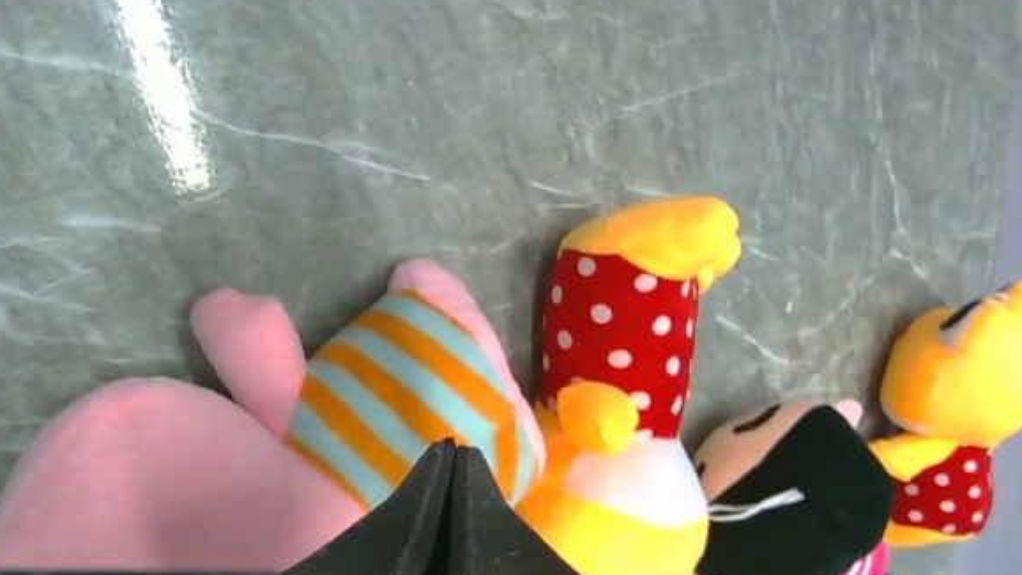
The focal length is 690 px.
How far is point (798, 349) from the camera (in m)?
0.434
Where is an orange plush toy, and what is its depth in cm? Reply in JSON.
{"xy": [968, 368], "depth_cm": 43.6}
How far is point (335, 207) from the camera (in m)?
0.250
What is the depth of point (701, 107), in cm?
33.7
